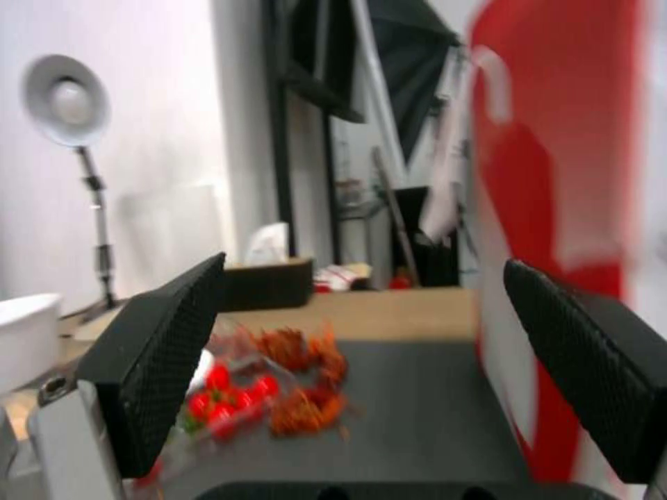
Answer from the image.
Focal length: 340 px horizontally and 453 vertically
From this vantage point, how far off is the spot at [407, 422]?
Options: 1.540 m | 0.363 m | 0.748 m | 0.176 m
0.363 m
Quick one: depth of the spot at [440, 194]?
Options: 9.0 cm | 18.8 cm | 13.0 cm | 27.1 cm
27.1 cm
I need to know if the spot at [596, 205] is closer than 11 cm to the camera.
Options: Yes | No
No
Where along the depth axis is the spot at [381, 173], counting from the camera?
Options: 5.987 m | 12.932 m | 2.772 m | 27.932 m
2.772 m
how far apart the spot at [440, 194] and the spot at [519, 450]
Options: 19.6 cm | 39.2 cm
19.6 cm
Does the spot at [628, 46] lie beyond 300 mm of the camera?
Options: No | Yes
No
